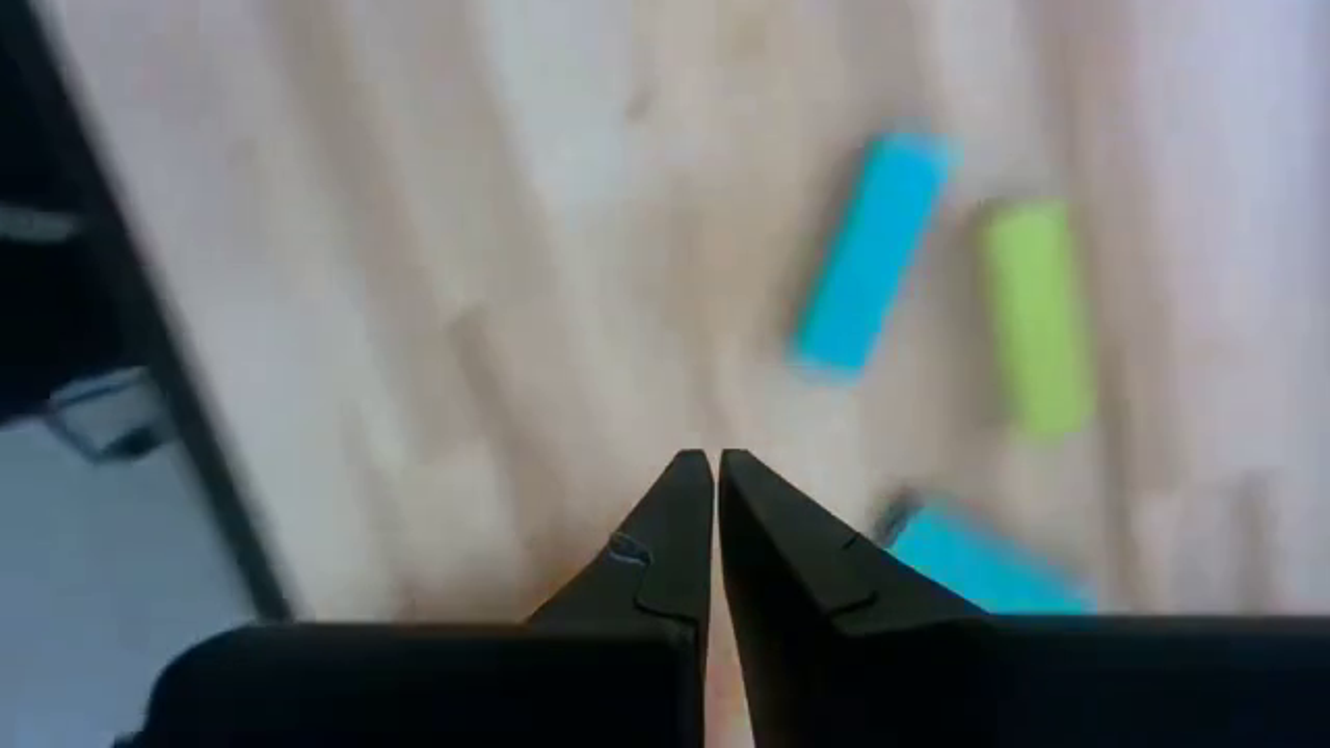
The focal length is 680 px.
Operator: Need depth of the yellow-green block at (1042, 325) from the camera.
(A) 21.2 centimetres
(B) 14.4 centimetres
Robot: A
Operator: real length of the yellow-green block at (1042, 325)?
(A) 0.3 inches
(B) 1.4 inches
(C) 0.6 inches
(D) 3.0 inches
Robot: D
